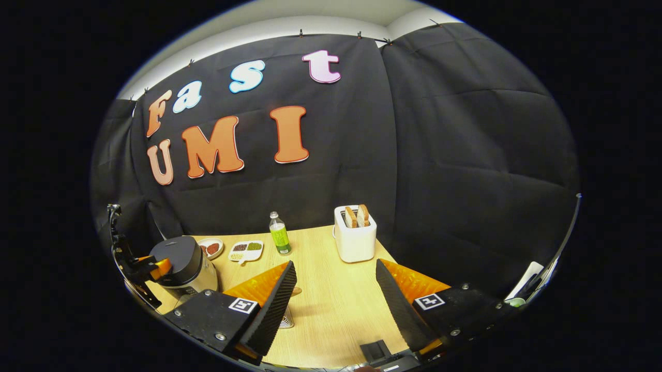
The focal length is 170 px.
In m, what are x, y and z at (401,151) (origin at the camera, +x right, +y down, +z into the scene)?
(0.394, -0.254, 0.867)

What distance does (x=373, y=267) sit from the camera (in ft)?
1.669

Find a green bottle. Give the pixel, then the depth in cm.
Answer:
(279,241), 61.2 cm

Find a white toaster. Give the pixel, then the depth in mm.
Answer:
(355, 241), 515 mm

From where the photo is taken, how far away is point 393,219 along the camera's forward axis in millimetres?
1017

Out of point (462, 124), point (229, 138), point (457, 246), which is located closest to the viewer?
point (462, 124)

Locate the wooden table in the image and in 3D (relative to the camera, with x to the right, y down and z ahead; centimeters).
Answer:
[331, 289], at (-0.1, 34.7, 42.9)

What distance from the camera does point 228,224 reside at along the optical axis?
819mm

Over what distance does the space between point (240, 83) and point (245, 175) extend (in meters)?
0.578

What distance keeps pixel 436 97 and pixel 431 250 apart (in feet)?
2.880

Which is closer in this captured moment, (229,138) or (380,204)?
(229,138)

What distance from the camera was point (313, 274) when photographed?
507 millimetres

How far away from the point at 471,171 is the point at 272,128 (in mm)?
920

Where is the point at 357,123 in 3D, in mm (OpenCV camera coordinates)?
(134, -399, 799)

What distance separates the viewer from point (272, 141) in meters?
0.745

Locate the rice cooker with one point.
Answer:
(180, 264)

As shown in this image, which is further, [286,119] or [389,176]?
[389,176]

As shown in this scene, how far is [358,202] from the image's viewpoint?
932 mm

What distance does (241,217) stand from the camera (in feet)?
2.703

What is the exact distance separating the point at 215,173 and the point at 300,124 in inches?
21.11

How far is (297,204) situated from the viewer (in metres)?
0.867
